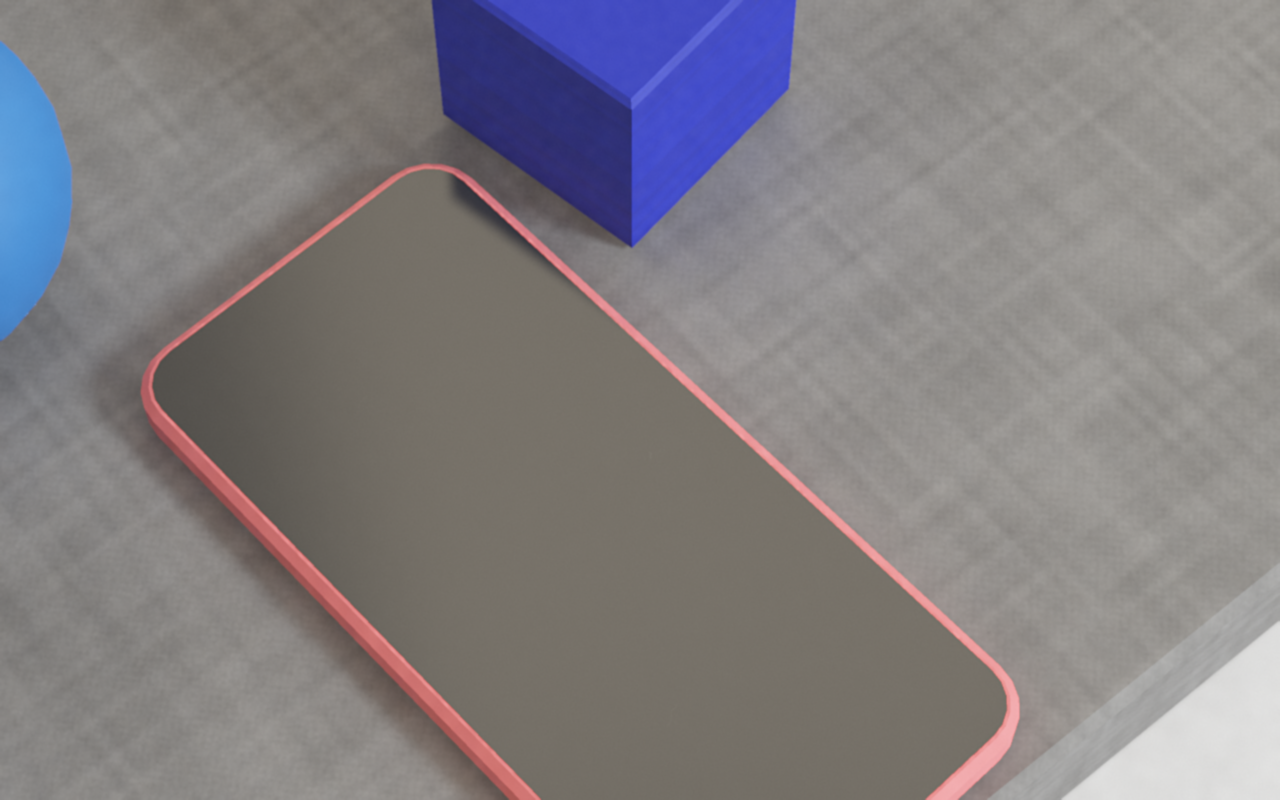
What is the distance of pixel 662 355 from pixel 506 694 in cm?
6.7

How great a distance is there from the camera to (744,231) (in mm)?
489

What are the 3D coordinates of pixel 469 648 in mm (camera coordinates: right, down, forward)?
(-27, 39, 442)

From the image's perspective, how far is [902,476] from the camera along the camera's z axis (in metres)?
0.47

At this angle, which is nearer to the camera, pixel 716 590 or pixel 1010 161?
pixel 716 590

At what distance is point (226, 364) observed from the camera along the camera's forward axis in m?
0.47

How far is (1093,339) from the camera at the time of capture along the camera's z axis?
47.9 cm

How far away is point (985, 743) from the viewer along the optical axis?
0.43m

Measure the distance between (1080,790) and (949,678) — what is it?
0.98m

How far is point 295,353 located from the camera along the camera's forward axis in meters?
0.47

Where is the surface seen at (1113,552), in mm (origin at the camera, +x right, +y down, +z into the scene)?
(77, 25, 459)

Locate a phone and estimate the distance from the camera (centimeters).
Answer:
[561, 526], 45.2 centimeters

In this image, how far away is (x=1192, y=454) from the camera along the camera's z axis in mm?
468

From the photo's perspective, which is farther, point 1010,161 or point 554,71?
point 1010,161

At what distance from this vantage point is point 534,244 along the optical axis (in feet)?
1.57

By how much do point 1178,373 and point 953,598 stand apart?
58 millimetres

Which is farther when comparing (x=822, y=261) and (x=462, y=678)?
(x=822, y=261)
